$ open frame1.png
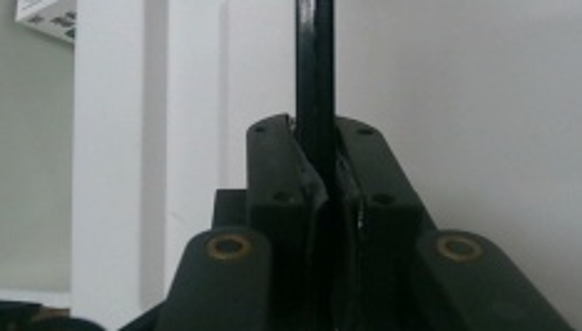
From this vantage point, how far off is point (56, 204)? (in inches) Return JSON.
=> {"result_in": 16.4}
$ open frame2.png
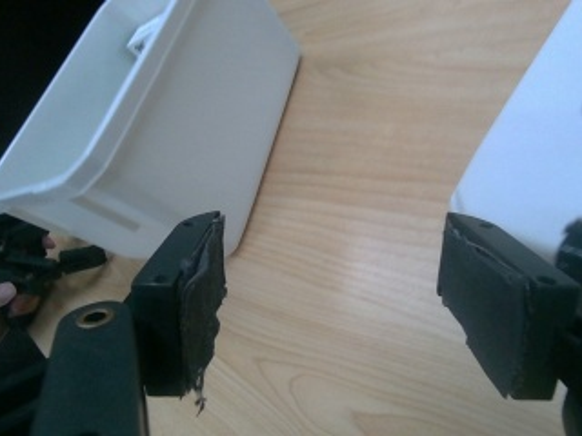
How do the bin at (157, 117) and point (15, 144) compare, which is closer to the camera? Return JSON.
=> {"result": "bin at (157, 117)"}
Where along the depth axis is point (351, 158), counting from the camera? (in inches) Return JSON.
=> {"result_in": 10.7}
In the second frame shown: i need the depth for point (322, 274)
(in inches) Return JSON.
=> {"result_in": 9.5}
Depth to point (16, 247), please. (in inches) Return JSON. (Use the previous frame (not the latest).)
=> {"result_in": 15.2}
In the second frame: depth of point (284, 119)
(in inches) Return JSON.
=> {"result_in": 13.4}
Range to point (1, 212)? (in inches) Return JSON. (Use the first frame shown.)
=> {"result_in": 15.0}
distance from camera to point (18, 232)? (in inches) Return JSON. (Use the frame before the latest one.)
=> {"result_in": 15.3}
